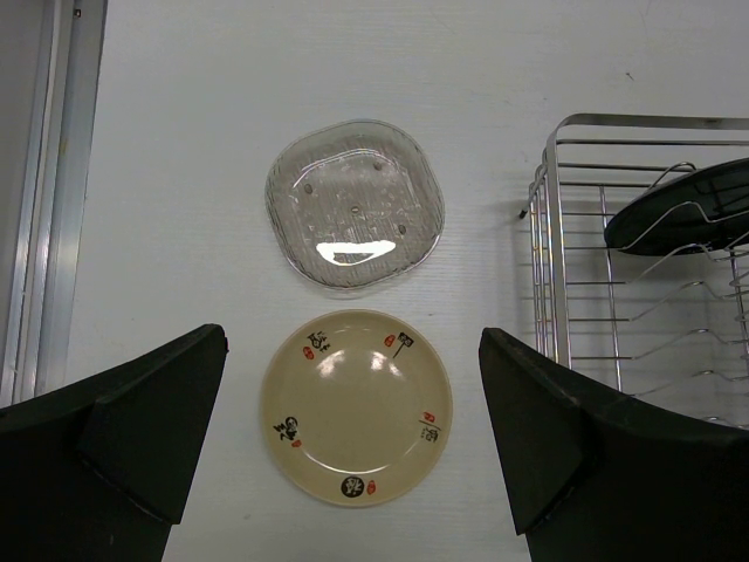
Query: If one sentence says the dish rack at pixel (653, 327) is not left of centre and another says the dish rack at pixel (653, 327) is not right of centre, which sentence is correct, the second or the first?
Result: the first
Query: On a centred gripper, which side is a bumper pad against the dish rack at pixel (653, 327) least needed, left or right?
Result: left
